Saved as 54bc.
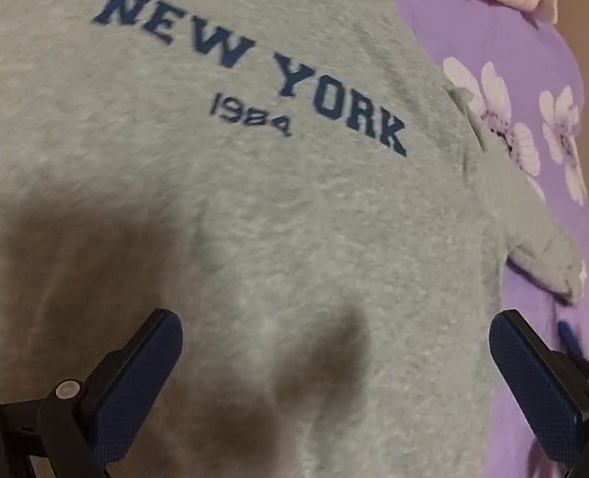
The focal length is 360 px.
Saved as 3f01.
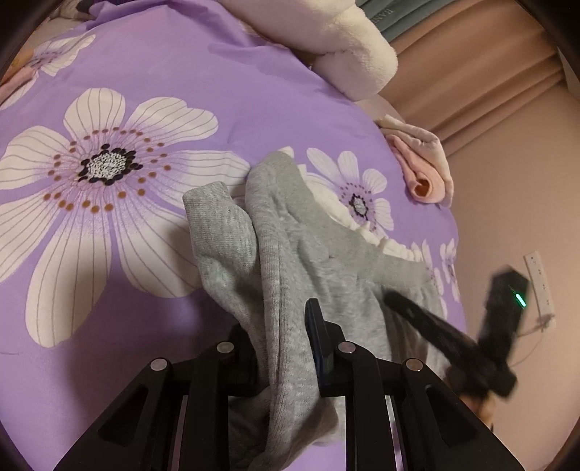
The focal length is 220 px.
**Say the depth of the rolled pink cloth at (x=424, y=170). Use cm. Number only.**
45.4

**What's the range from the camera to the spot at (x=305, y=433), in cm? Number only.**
6.9

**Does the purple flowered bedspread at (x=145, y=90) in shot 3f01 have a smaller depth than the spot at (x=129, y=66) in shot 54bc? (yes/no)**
no

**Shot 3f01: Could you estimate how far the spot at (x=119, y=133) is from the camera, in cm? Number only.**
14.7

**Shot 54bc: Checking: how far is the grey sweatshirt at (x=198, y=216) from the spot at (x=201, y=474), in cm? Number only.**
10.1

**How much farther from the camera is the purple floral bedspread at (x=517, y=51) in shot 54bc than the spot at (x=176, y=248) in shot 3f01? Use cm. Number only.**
26.6

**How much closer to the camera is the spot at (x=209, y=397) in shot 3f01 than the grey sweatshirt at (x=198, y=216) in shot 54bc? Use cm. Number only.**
8.9

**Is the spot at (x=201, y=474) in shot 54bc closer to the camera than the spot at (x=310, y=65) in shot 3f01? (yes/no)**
yes

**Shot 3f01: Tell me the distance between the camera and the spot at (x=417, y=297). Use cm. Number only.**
31.8

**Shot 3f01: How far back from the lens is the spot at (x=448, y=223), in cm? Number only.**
64.8

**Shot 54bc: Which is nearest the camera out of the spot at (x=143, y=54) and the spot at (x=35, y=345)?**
spot at (x=35, y=345)

